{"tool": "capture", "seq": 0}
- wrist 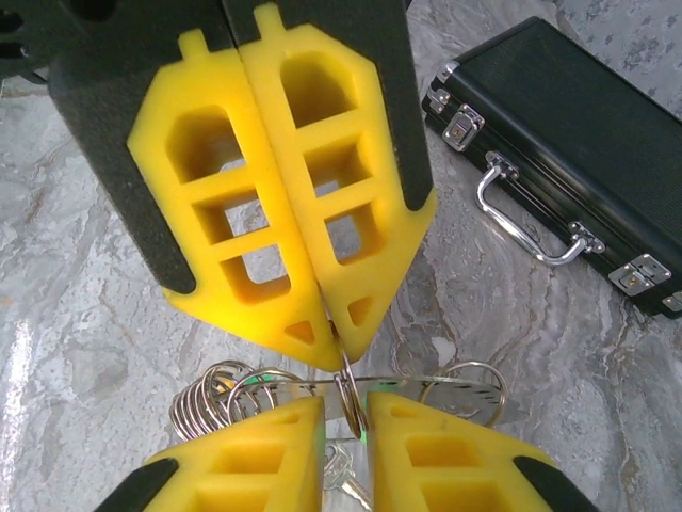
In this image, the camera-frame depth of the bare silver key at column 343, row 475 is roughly 23.7 centimetres.
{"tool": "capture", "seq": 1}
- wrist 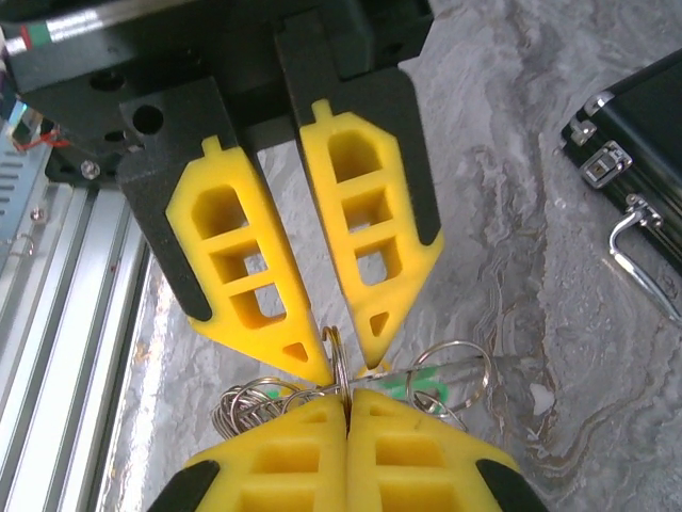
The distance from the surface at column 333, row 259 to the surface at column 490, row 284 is 26.5 centimetres.
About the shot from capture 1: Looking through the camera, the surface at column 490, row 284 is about 33.2 centimetres away.
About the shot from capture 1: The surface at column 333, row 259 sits 9.7 centimetres from the camera.
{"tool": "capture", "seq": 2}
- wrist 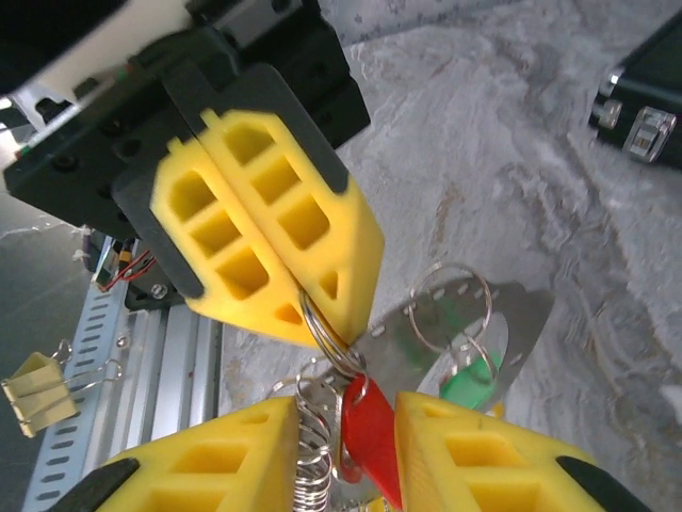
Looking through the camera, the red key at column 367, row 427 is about 10.5 centimetres away.
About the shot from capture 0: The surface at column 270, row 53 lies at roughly 6.1 centimetres from the camera.
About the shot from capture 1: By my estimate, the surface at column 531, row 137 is 39.9 centimetres from the camera.
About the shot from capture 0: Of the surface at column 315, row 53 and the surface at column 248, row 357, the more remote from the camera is the surface at column 248, row 357.
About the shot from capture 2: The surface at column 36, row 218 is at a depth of 47.6 centimetres.
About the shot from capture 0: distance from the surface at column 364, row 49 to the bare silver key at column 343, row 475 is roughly 23.4 centimetres
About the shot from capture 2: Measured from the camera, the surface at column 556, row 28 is 49.8 centimetres away.
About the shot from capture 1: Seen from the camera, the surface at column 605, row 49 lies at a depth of 46.5 centimetres.
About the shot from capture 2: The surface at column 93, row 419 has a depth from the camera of 31.2 centimetres.
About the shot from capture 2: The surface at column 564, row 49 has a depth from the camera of 47.0 centimetres.
